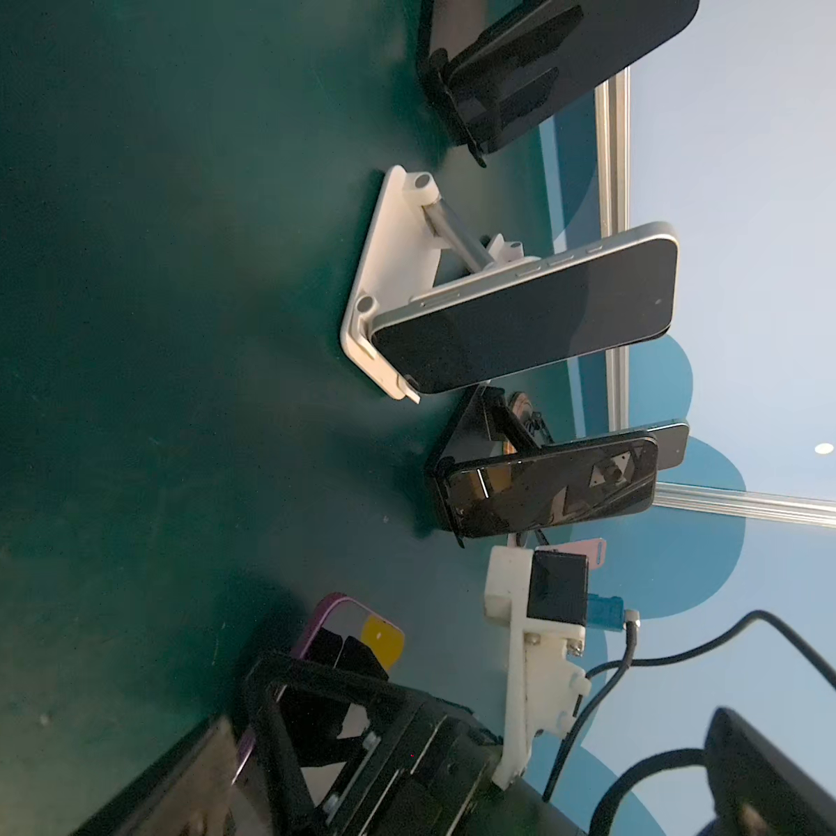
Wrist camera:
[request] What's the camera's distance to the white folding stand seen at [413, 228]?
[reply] 266 mm.
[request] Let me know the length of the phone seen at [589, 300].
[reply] 145 mm.
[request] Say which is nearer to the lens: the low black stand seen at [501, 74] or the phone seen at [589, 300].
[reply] The phone.
